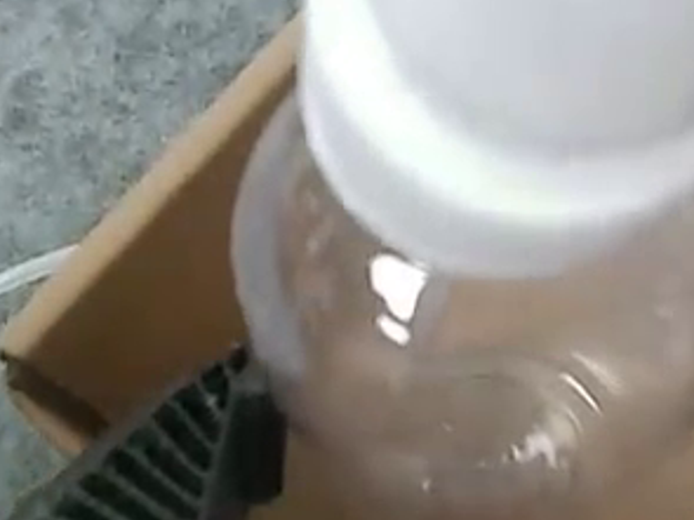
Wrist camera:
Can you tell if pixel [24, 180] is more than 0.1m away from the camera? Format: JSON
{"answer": true}
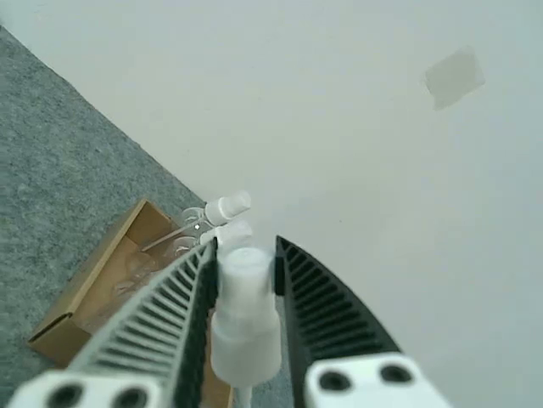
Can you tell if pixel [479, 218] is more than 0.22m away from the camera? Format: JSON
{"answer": true}
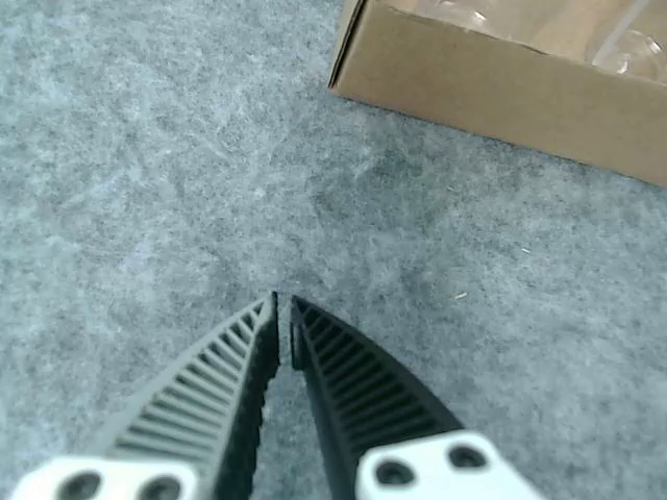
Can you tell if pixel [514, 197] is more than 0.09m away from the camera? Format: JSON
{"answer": true}
